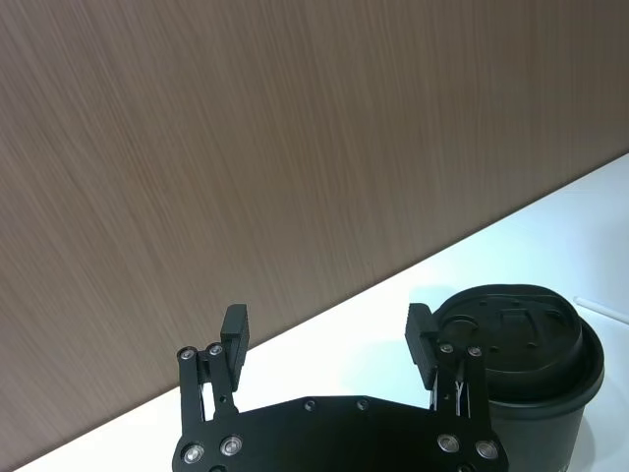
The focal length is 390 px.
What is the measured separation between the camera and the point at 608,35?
51.0cm

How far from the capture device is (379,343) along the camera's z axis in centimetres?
37.3

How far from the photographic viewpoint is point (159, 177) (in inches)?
12.91

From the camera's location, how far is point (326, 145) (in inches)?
15.19

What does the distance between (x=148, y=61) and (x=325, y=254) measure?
0.244 metres

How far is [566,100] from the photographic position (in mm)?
516

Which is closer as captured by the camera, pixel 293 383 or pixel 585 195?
pixel 293 383

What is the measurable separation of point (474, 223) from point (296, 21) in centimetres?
33.3

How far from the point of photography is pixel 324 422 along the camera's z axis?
0.381ft

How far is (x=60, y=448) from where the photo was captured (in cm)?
35.4

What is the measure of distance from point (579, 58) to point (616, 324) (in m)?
0.371

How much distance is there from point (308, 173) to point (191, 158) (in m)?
0.113

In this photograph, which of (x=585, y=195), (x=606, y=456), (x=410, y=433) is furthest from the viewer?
(x=585, y=195)

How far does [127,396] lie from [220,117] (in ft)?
0.916

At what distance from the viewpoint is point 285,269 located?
407mm

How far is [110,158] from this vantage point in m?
0.308

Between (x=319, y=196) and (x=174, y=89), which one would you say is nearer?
(x=174, y=89)

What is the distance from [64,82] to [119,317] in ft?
0.648

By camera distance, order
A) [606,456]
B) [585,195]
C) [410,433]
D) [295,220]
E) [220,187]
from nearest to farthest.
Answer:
[410,433] → [606,456] → [220,187] → [295,220] → [585,195]

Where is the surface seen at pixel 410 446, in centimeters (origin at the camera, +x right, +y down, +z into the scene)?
(2.7, 5.9, 10.8)

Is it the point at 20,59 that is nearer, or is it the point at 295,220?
the point at 20,59

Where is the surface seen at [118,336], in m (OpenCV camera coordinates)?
(-0.179, 0.090, 0.352)

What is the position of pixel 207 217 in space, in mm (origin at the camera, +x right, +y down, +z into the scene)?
(-97, -19, 356)
